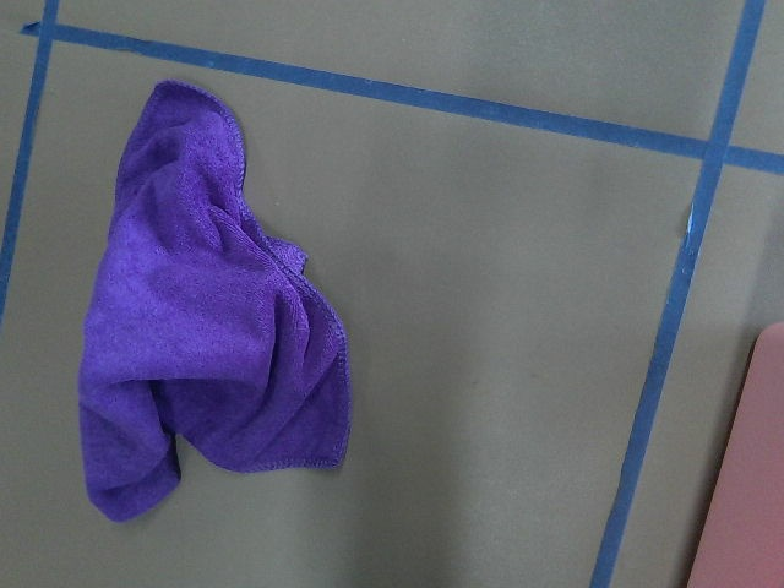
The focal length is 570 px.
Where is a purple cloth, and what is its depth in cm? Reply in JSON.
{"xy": [213, 346], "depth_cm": 28.3}
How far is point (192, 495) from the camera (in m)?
0.352
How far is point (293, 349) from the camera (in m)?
0.313
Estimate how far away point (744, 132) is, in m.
0.292
